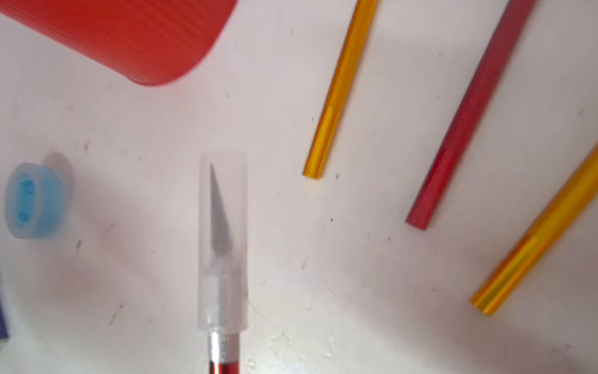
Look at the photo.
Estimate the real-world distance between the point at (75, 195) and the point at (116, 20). 13.1 centimeters.
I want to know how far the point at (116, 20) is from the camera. 16.0 centimeters.
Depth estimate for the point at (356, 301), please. 15.5 centimeters.
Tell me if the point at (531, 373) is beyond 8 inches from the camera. No.
